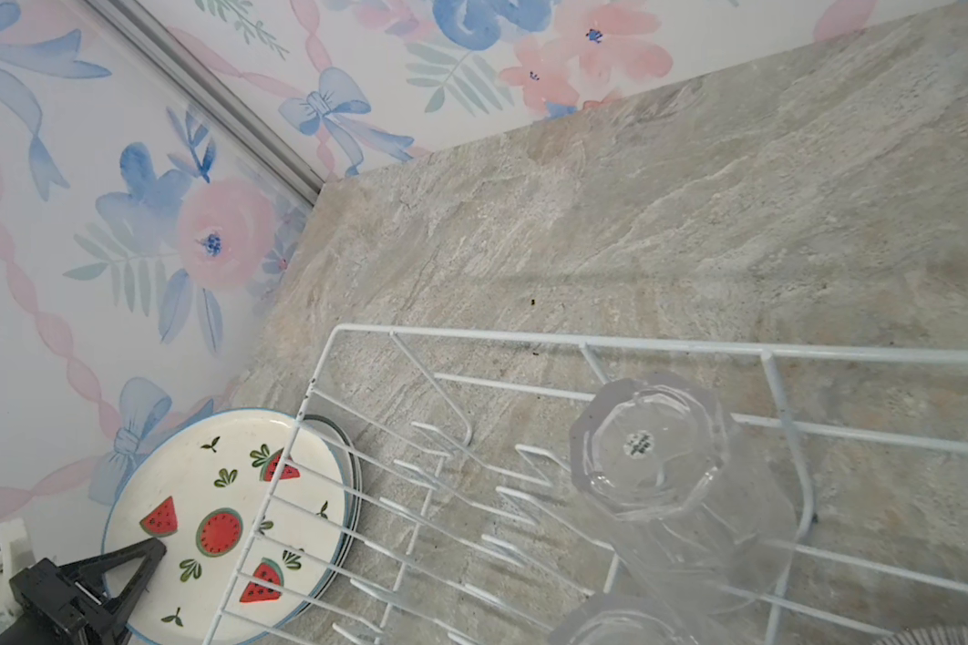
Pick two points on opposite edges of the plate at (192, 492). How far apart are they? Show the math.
Real size ≈ 18.5 cm
Opposite edges: (198, 421), (270, 627)
Apparent size = sqrt((270 - 198)^2 + (627 - 421)^2) = 218 px
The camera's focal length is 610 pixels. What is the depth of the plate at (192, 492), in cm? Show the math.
Distance = focal length * real size / apparent size = 610 * 18.5 / 218 = 51.8 cm
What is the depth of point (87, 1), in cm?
66.1
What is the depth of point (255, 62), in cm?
69.1
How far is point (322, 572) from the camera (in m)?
0.48
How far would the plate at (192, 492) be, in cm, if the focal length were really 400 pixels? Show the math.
Distance = focal length * real size / apparent size = 400 * 18.5 / 218 = 33.9 cm
